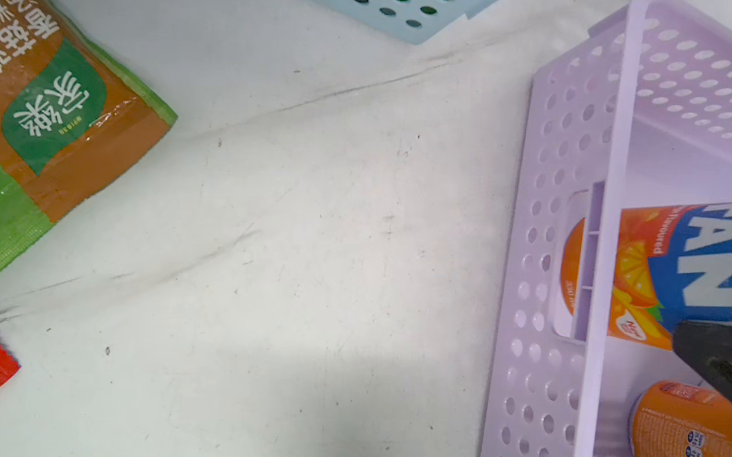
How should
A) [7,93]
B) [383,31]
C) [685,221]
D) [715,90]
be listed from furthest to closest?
1. [715,90]
2. [383,31]
3. [685,221]
4. [7,93]

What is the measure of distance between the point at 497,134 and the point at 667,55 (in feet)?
0.32

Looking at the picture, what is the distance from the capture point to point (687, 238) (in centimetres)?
20.2

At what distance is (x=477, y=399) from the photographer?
27.4cm

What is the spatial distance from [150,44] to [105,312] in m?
0.11

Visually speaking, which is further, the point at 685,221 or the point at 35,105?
the point at 685,221

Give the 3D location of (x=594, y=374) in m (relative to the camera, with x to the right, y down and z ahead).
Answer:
(0.098, 0.059, 0.200)

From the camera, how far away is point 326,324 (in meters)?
0.24

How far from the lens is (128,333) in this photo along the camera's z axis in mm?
202

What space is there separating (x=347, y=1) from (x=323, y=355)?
16.4 cm

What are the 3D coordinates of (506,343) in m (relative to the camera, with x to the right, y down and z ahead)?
(0.079, 0.061, 0.263)

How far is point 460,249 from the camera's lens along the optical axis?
0.27 m

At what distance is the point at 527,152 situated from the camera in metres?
0.28

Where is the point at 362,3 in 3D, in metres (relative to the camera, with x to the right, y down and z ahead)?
(-0.001, -0.101, 0.227)

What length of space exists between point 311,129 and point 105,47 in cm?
9.6

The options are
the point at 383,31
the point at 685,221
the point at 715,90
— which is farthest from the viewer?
the point at 715,90

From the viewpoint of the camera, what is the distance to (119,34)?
0.670ft

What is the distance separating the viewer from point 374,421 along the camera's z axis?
0.25 metres

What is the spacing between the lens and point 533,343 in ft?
0.79

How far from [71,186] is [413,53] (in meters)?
0.18

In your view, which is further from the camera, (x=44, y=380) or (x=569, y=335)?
(x=569, y=335)

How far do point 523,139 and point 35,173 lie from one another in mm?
253

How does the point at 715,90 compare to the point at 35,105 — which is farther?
the point at 715,90
